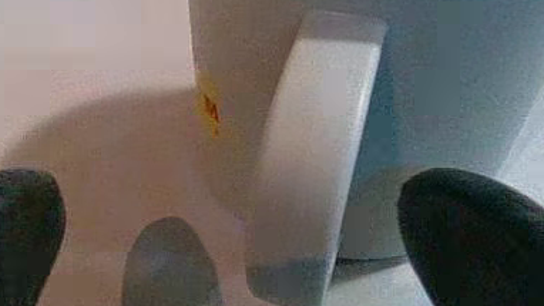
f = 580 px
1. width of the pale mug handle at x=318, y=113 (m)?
~0.013 m
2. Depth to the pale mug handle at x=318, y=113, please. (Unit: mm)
~84 mm
